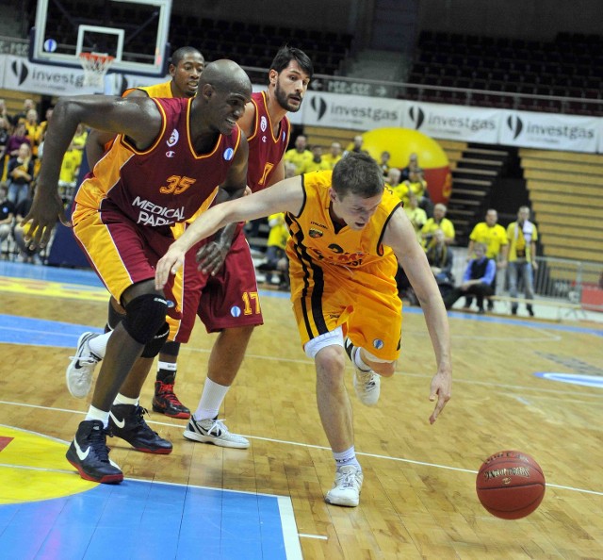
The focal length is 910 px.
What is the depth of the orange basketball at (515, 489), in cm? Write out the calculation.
Edges: (475, 485), (545, 485)
Physical span ≈ 30.2 cm
Span in the image = 545 − 475 = 70 px
Depth = focal length × physical span / span in the image = 910 × 30.2 / 70 = 392.6 cm
